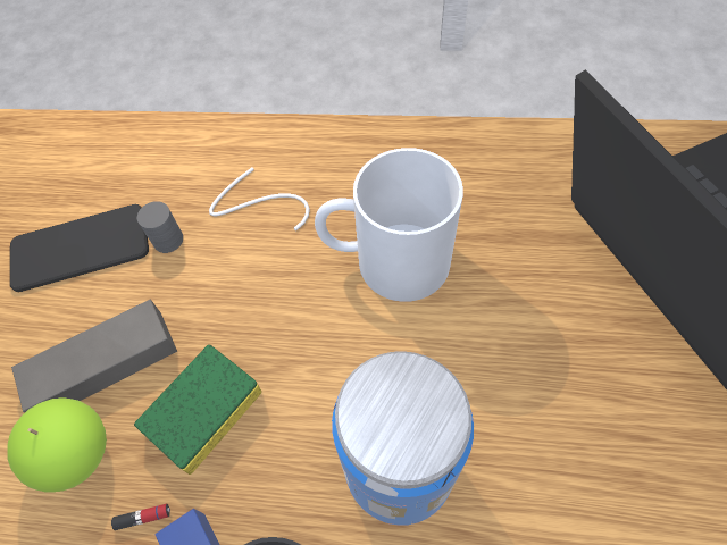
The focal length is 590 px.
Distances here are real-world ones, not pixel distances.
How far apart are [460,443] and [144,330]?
308mm

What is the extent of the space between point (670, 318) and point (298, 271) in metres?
0.334

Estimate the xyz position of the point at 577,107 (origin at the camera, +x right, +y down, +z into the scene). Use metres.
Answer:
(0.161, -0.125, 0.453)

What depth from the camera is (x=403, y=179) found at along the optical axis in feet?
1.731

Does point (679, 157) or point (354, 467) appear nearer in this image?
point (354, 467)

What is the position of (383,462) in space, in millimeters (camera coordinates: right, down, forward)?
(11, 107, 329)

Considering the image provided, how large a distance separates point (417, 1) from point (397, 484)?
1.884 meters

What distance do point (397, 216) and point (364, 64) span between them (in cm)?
133.7

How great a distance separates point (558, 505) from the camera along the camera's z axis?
0.457 m

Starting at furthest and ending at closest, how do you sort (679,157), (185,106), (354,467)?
(185,106), (679,157), (354,467)

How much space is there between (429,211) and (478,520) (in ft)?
0.881

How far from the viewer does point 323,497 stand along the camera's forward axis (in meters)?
0.464

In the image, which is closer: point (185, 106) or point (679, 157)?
point (679, 157)

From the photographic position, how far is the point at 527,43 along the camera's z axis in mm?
1791

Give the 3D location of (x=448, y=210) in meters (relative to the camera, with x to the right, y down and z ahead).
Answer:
(0.075, -0.055, 0.525)

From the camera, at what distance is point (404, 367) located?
14.04 inches

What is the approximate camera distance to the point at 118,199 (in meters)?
0.624

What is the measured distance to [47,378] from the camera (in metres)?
0.490

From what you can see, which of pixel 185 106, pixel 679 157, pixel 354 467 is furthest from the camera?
pixel 185 106

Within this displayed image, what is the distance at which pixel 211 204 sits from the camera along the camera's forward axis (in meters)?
0.610

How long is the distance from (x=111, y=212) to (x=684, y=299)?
53.9cm

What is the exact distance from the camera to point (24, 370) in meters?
0.494
